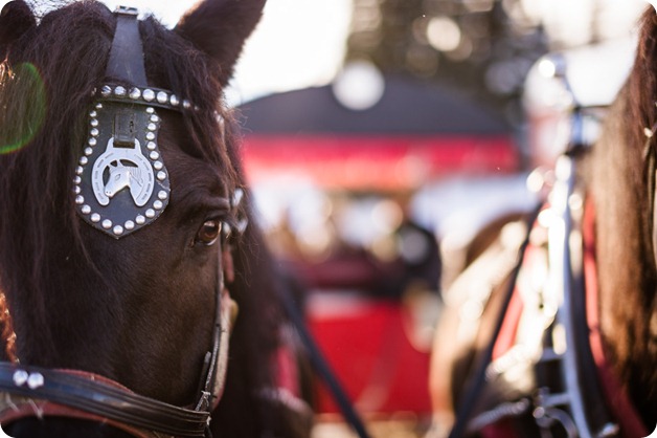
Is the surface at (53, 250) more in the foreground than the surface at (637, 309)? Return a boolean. True
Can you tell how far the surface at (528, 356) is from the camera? 1.48 m.
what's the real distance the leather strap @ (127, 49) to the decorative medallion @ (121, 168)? The distance is about 0.15 m.
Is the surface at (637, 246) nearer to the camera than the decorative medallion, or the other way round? The closer one is the decorative medallion.
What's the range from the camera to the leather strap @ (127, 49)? Somewhere near 1.16 m.
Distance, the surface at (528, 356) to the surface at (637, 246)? 0.29 m
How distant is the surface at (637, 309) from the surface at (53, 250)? About 0.72 m.
